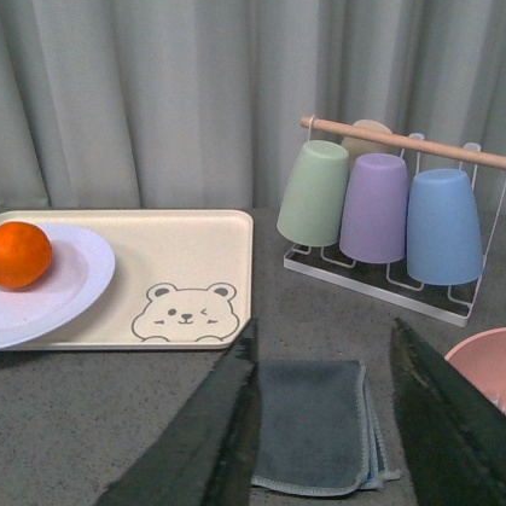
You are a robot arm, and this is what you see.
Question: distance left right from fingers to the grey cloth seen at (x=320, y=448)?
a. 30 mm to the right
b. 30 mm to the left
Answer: a

